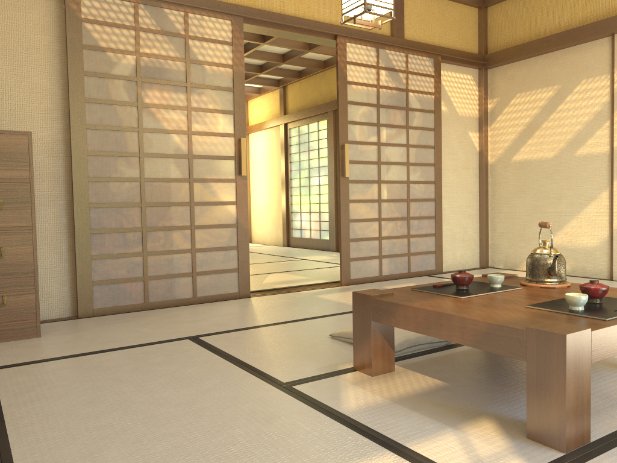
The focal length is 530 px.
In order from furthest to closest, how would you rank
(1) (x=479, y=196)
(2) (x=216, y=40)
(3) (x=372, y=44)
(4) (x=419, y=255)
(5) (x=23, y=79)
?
(1) (x=479, y=196) → (4) (x=419, y=255) → (3) (x=372, y=44) → (2) (x=216, y=40) → (5) (x=23, y=79)

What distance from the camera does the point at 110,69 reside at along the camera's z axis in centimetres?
375

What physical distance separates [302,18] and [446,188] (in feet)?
7.74

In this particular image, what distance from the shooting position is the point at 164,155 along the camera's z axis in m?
3.97

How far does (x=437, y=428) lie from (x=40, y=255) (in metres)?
2.97

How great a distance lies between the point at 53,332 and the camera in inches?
127

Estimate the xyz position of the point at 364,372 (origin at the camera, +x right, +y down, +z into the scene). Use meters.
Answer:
(0.24, 0.61, 2.32)

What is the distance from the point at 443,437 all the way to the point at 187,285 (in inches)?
110

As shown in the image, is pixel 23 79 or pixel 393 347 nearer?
pixel 393 347

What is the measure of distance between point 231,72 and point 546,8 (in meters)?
3.34

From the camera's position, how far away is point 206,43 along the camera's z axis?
413 centimetres

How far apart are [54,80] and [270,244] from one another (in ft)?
22.7

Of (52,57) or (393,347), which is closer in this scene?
(393,347)

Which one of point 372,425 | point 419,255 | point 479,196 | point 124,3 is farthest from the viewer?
point 479,196

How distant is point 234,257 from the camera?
4313 mm

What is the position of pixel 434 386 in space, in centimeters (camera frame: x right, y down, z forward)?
(51, 62, 214)

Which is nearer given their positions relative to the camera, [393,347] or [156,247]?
[393,347]

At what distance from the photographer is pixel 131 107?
383 cm

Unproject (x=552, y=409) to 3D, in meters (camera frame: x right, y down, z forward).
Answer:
(0.72, 0.53, 1.58)

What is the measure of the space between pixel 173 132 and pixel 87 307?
1.40 meters

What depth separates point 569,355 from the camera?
60.7 inches

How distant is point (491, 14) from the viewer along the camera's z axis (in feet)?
19.3

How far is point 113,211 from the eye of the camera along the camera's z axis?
12.4 ft
